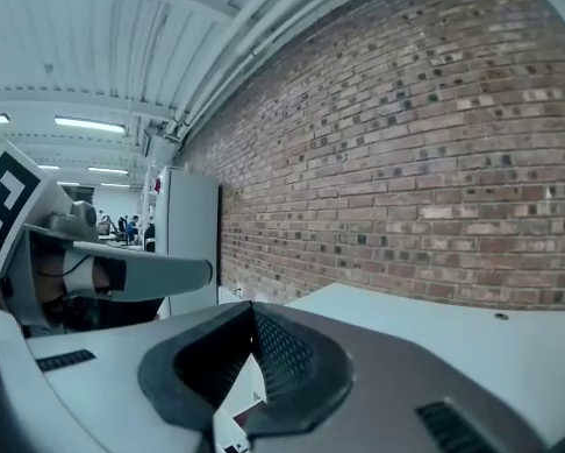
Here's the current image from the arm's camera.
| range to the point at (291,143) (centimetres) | 109.6 |
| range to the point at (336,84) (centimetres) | 83.6 |
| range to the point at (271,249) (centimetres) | 123.4 |
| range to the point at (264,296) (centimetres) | 128.0 |
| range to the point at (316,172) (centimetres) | 97.0 |
